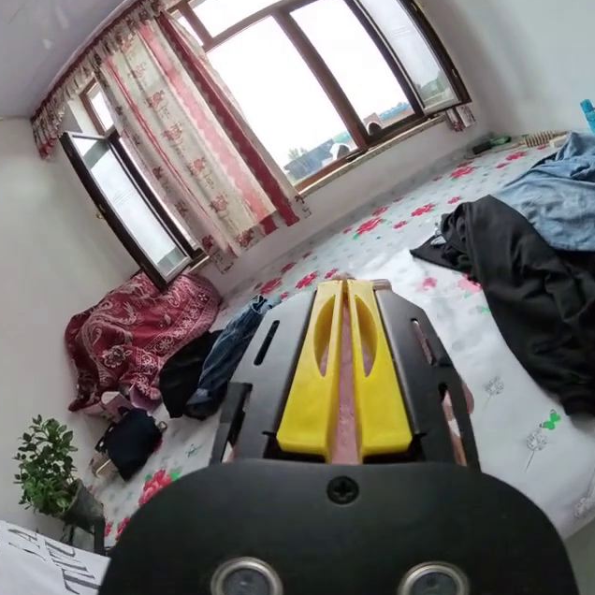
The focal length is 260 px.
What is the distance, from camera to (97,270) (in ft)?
5.82

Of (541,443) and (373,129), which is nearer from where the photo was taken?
(541,443)

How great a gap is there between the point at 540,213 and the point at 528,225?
45 mm

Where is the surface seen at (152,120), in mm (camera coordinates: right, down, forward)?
(-1186, -1353, 1642)

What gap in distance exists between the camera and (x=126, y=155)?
1.92 metres

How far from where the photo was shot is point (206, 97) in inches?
55.51

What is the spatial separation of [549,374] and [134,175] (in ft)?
9.11

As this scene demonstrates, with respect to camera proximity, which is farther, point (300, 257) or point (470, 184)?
point (300, 257)

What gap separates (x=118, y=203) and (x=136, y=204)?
0.18m

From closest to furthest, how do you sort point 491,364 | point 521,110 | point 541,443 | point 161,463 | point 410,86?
point 541,443
point 491,364
point 161,463
point 521,110
point 410,86

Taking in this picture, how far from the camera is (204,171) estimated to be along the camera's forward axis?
1.82 meters

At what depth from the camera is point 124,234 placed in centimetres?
159.9

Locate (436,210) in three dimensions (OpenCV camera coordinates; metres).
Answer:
(0.708, -0.448, 1.188)

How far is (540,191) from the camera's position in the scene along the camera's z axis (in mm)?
424

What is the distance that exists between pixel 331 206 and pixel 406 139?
789mm

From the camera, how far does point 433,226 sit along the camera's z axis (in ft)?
3.50

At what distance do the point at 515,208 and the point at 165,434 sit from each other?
1.50 metres

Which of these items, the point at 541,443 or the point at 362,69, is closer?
the point at 541,443

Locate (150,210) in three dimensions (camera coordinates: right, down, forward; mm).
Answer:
(-1330, -744, 2102)

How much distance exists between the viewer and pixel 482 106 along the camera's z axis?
55.53 inches

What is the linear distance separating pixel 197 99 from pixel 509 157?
7.203 feet

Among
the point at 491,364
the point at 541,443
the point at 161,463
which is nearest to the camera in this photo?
the point at 541,443

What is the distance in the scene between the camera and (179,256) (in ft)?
7.21
